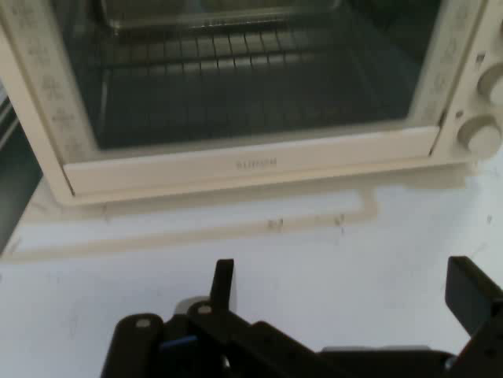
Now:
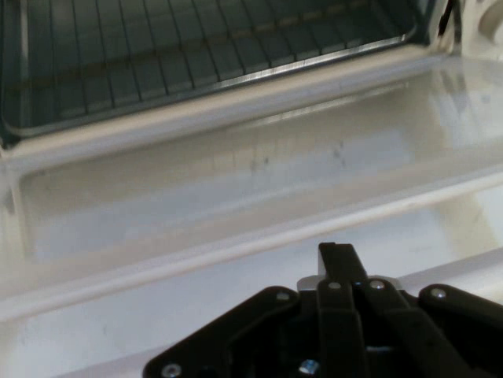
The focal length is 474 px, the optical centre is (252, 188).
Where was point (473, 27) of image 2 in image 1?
[453, 137]
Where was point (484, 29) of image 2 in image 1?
[461, 141]
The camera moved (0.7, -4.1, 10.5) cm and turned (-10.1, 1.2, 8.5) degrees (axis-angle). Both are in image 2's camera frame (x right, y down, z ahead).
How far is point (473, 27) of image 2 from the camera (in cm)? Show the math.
Same point in image 1: (453, 137)
Lens distortion: small
Without the rotation = (453, 137) rotated by (10.1, -1.2, -8.5) degrees = (433, 21)
Disparity in x = 433 - 473 = -40 px
Pixels from centre = 433 - 252 = 181 px
Depth = (focal length * move right - pixels from centre * move ahead) / disparity = (474 * 0.7 - 181 * 10.5) / (-40) = (331.8 - 1900.5) / (-40) = -1568.7 / (-40) = 39.2 cm
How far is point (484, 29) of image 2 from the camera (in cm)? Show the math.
Same point in image 1: (461, 141)
Lens distortion: small
Without the rotation = (461, 141) rotated by (10.1, -1.2, -8.5) degrees = (441, 24)
Disparity in x = 441 - 484 = -43 px
Pixels from centre = 441 - 252 = 189 px
Depth = (focal length * move right - pixels from centre * move ahead) / disparity = (474 * 0.7 - 189 * 10.5) / (-43) = (331.8 - 1984.5) / (-43) = -1652.7 / (-43) = 38.4 cm
